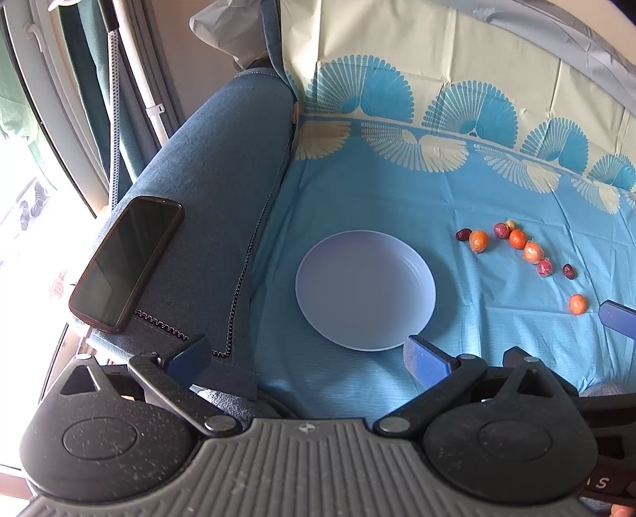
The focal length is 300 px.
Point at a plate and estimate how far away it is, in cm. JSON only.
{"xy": [365, 289], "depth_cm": 41.3}
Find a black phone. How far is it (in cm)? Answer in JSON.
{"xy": [107, 293], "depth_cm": 23.6}
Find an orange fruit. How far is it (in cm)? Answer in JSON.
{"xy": [477, 239], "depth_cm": 44.1}
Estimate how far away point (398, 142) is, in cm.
63.3
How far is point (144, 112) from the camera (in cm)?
71.0
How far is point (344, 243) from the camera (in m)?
0.449
